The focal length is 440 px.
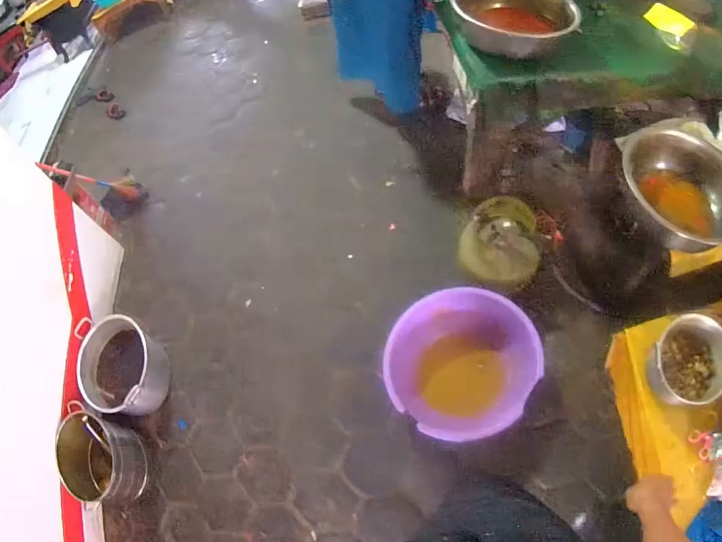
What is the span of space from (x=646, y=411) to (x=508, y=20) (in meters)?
1.125

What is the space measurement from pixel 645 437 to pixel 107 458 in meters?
1.486

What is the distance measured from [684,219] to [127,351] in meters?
1.741

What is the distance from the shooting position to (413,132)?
1.733m

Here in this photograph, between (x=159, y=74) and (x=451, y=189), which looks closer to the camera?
(x=451, y=189)

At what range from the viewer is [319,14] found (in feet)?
6.748

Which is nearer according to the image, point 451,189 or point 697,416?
point 697,416

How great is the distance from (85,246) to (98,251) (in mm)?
80

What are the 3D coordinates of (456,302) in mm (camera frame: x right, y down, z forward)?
(265, 88, 1210)

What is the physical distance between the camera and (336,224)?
161.3cm

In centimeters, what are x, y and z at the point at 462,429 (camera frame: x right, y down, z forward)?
(25.7, 42.5, 109.7)

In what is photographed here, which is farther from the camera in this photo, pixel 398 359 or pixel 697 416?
pixel 398 359

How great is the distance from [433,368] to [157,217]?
1.347 metres

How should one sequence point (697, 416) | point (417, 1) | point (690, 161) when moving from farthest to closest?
1. point (417, 1)
2. point (690, 161)
3. point (697, 416)

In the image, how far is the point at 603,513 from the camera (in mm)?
1021

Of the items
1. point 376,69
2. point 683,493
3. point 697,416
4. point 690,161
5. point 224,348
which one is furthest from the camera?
point 376,69

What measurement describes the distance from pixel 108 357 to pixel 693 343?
67.64 inches

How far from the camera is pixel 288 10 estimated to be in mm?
2404

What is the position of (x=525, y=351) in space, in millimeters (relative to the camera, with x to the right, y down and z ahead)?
(429, 221, 1103)

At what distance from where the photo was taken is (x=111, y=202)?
1722mm

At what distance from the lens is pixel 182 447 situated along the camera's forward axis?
125.4 centimetres

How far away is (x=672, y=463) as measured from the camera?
0.779 metres

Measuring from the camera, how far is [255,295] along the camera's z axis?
1540 millimetres
